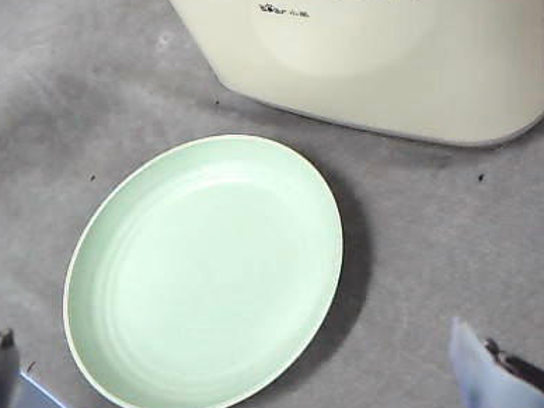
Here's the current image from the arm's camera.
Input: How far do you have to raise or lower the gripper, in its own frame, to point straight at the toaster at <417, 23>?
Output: Up by 53 mm.
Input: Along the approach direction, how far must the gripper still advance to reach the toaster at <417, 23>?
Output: 203 mm.
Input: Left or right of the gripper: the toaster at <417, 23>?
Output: Right.
